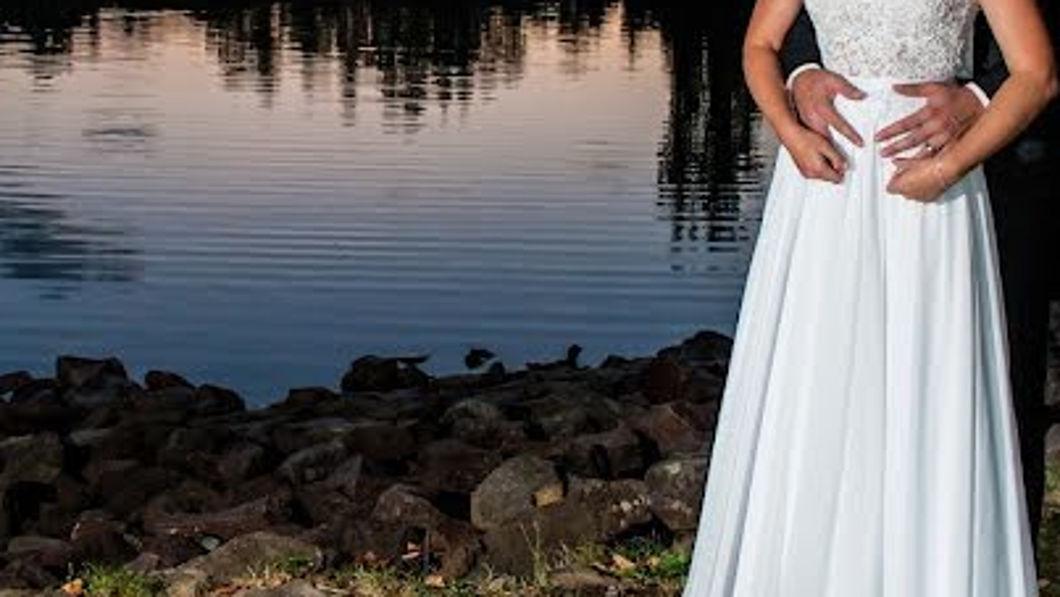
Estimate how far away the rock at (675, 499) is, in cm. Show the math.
Endpoints: (679, 454), (678, 534)
True size ≈ 30.3 cm
Size in pixels = √((679 − 678)² + (534 − 454)²) = 80 px
Focal length ≈ 1940 px
Depth = focal length × true size / size in pixels = 1940 × 30.3 / 80 = 734.8 cm
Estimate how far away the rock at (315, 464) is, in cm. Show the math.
Endpoints: (280, 474), (349, 450)
True size ≈ 33.7 cm
Size in pixels = √((349 − 280)² + (474 − 450)²) = 73 px
Depth = focal length × true size / size in pixels = 1940 × 33.7 / 73 = 895.6 cm
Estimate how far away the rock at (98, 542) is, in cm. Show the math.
Endpoints: (69, 547), (137, 547)
True size ≈ 27.2 cm
Size in pixels = 137 − 69 = 68 px
Depth = focal length × true size / size in pixels = 1940 × 27.2 / 68 = 776.0 cm
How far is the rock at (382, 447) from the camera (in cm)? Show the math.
Endpoints: (348, 441), (418, 446)
True size ≈ 33.7 cm
Size in pixels = √((418 − 348)² + (446 − 441)²) = 70 px
Depth = focal length × true size / size in pixels = 1940 × 33.7 / 70 = 934.0 cm
